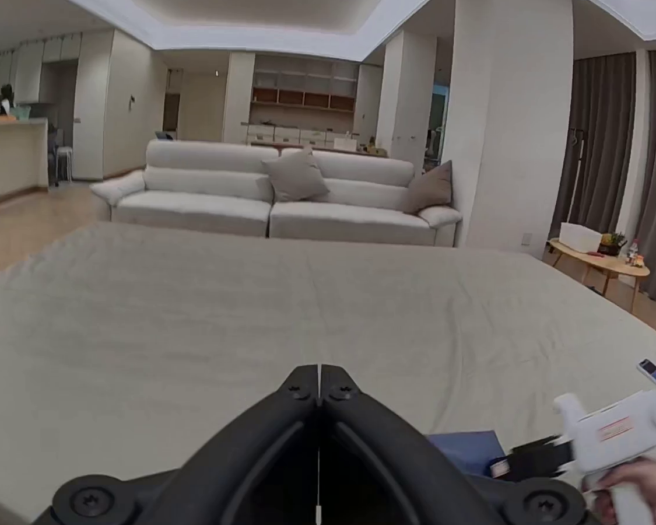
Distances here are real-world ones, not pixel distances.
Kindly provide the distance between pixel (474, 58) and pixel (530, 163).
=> Around 0.87 metres.
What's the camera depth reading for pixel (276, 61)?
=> The camera is 5.13 metres from pixel (276, 61).
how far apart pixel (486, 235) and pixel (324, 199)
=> Best guess: 1.27 metres.
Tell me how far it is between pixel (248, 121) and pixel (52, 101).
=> It's about 3.66 metres.
